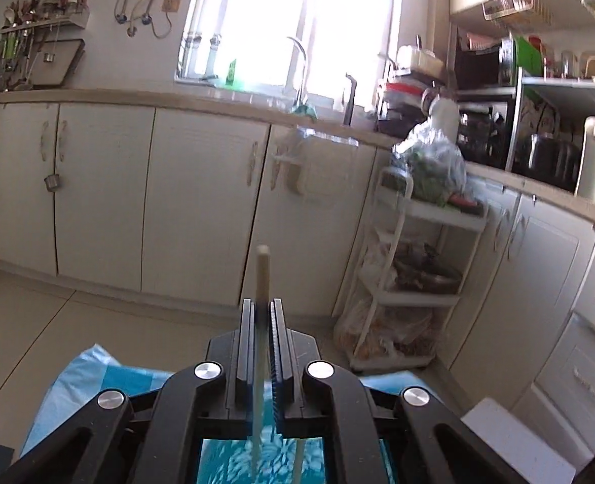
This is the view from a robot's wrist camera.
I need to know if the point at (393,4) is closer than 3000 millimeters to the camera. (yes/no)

Yes.

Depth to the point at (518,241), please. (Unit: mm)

About 781 millimeters.

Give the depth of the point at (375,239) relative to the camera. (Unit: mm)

About 989 millimeters.

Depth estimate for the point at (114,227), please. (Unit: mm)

About 941 millimeters.

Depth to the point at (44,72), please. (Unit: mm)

About 943 millimeters.

